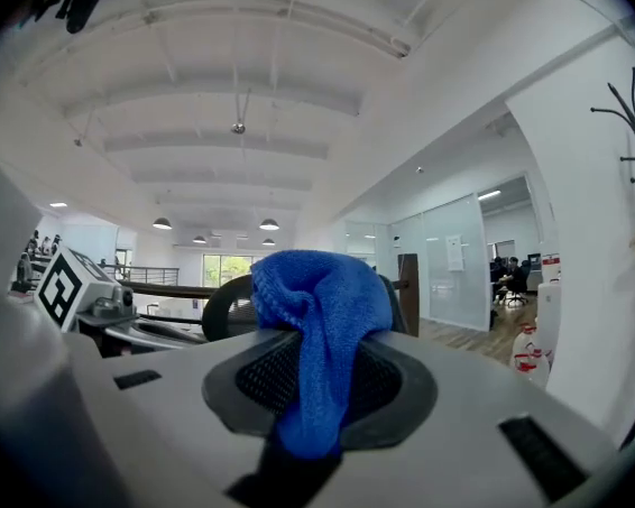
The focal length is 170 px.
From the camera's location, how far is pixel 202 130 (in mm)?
2533

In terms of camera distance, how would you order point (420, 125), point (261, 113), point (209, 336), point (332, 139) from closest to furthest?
1. point (209, 336)
2. point (420, 125)
3. point (261, 113)
4. point (332, 139)

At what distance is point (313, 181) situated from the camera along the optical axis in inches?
176.09

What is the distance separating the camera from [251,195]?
189.44 inches

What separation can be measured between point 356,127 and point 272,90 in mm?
1423

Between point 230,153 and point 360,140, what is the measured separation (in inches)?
112.21

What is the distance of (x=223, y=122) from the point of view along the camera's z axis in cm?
244.5

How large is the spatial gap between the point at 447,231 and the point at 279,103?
372.5 centimetres

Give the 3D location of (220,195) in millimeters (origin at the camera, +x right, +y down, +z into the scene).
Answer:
(-2996, -1756, 4630)

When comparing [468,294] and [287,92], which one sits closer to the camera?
[287,92]

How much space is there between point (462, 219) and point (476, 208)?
0.33 meters

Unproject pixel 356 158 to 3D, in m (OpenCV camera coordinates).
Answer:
(0.595, -1.464, 2.337)

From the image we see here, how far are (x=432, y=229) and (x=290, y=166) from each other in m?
3.58

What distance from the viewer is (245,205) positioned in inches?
206.42

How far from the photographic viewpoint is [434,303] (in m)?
3.03

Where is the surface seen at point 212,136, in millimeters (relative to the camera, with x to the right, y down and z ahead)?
(-2205, -2407, 2730)

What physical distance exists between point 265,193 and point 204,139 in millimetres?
2270

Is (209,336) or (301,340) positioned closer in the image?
(301,340)

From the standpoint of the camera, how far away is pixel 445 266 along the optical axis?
2.83 metres

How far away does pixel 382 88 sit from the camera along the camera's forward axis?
5.071ft

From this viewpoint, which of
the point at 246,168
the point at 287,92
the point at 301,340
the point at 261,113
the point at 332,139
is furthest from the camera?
the point at 246,168

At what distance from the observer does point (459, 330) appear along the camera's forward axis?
229.4 cm
